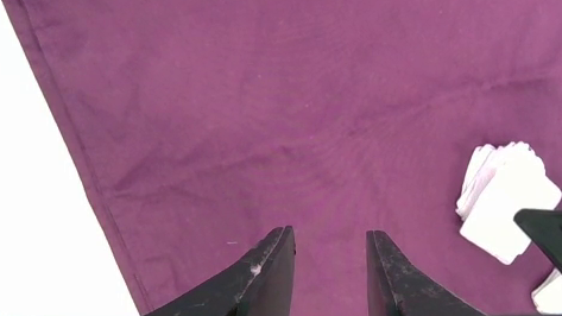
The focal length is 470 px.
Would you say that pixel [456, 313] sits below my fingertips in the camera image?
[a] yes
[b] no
a
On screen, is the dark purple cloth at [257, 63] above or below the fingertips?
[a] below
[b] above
b
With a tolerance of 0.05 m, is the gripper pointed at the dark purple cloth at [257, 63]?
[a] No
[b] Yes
a
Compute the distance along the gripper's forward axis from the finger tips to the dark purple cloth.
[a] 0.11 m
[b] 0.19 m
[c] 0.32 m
b
